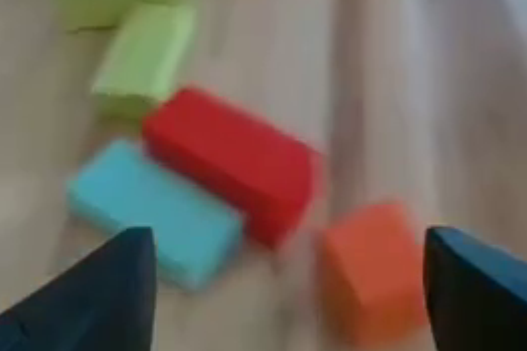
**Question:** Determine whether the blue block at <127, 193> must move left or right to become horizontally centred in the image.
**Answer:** Right

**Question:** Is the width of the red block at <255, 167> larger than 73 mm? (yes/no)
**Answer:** No

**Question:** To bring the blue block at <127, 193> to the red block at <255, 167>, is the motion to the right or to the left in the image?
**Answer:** Right

